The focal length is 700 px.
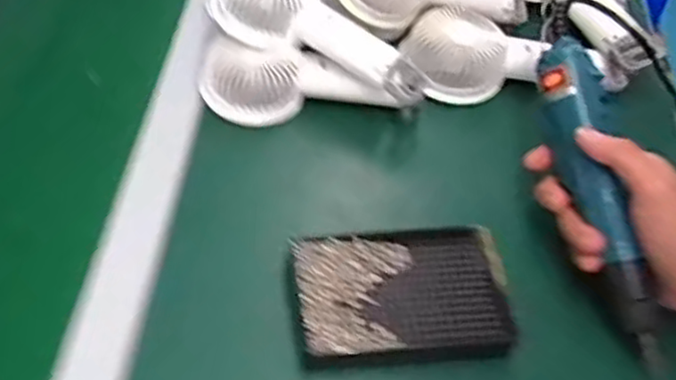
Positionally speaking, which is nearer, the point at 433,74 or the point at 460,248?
the point at 460,248

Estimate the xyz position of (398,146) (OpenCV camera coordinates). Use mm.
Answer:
(45, -35, 578)

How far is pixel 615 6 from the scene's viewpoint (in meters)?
0.66

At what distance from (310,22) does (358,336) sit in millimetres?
253

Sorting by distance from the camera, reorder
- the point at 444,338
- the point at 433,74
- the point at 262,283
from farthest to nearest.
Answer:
the point at 433,74 > the point at 262,283 > the point at 444,338

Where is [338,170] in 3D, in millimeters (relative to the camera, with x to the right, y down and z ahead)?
(-2, -16, 569)

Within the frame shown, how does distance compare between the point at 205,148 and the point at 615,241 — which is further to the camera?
the point at 205,148

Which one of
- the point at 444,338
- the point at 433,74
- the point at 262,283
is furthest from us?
the point at 433,74

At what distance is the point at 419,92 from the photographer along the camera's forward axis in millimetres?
605

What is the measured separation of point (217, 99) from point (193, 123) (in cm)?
2.8

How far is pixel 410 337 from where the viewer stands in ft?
1.52

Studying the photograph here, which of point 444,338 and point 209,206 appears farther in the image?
point 209,206

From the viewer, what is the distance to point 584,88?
0.50 m

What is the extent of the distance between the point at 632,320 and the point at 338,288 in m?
0.19

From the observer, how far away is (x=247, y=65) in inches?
22.38

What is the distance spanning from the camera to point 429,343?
463 millimetres

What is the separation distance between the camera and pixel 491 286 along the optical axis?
19.16 inches

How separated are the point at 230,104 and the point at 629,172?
0.954 ft

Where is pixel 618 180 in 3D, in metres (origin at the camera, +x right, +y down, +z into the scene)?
(0.175, -0.006, 0.483)

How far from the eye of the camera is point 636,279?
1.573 ft

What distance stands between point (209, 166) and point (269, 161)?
0.05 metres

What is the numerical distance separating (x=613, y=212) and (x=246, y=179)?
258mm

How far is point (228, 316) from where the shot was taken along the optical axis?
0.53 m
